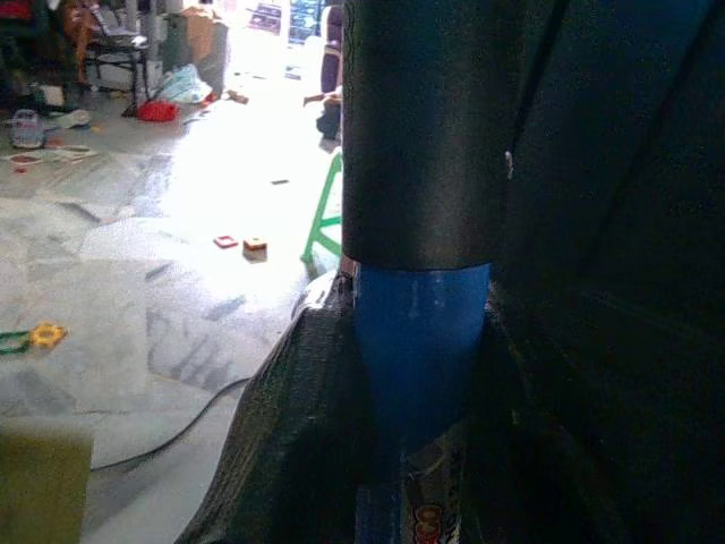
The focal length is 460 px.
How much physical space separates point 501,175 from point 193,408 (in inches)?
40.52

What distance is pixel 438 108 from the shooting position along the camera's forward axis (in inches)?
2.38

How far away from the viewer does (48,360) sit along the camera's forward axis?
100.6 cm

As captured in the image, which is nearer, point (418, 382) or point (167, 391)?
point (418, 382)

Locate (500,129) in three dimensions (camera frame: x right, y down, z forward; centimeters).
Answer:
(1.9, -1.9, 6.5)

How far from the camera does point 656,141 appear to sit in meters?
0.44

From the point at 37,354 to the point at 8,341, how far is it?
3.27 inches

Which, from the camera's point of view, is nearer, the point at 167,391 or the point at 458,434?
the point at 458,434

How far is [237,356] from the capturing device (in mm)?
1123

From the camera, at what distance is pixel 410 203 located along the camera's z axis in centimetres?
6.3

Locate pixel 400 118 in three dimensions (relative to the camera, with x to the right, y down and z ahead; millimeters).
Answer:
(5, -20, 61)

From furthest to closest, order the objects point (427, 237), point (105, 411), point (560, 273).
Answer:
point (105, 411)
point (560, 273)
point (427, 237)

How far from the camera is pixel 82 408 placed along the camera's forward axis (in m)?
0.92

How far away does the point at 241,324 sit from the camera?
122.5cm

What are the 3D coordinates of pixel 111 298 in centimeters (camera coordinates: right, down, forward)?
(-67.2, 8.8, 122.1)

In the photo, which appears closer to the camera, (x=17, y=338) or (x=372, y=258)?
(x=372, y=258)

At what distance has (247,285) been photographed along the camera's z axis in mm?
1386

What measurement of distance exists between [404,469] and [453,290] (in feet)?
0.11

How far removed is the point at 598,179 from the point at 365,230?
0.48 metres

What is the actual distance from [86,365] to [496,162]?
45.93 inches

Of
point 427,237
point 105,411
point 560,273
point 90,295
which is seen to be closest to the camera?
point 427,237

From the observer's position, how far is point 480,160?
6.3 cm
